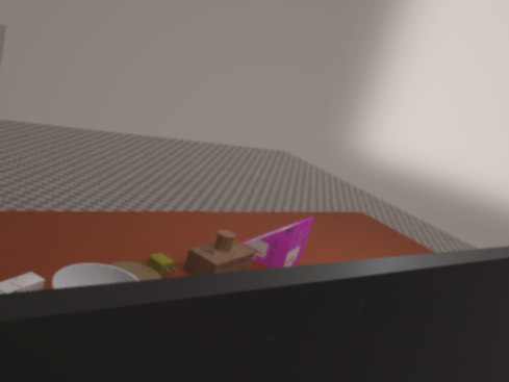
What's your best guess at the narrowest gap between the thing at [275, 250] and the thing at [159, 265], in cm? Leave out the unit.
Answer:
20.1
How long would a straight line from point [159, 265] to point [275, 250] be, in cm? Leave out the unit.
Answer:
26.4
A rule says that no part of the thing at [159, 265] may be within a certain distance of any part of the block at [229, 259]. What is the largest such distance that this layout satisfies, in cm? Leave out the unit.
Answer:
2.5
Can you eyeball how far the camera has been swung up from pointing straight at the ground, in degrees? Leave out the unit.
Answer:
74
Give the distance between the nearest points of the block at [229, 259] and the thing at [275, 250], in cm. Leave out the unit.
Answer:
5.5
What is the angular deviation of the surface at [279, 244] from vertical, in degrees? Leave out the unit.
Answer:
0
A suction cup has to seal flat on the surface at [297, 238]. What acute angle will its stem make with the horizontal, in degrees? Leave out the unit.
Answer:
1
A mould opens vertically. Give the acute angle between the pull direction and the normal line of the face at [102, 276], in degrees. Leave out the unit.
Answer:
72
